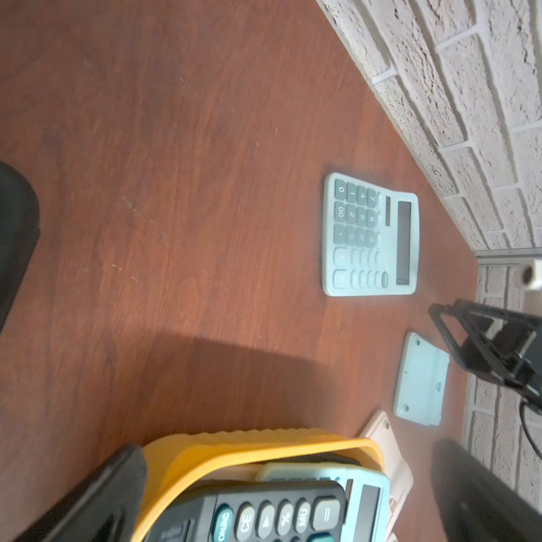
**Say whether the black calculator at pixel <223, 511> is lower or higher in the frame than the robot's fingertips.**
Lower

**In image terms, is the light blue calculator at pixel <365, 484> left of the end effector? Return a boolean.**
False

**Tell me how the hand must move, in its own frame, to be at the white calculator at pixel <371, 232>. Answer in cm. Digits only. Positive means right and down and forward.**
9.3, 2.6, 27.5

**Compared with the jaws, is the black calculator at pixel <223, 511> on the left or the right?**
left

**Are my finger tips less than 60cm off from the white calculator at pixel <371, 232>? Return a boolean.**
True

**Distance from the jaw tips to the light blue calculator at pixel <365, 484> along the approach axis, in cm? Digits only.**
8.4

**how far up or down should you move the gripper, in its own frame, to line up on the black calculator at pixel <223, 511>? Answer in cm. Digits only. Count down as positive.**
9.3

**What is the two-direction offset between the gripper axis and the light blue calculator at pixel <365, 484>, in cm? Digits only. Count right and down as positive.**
5.9, 15.7

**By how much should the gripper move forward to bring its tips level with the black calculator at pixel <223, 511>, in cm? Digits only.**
3.3

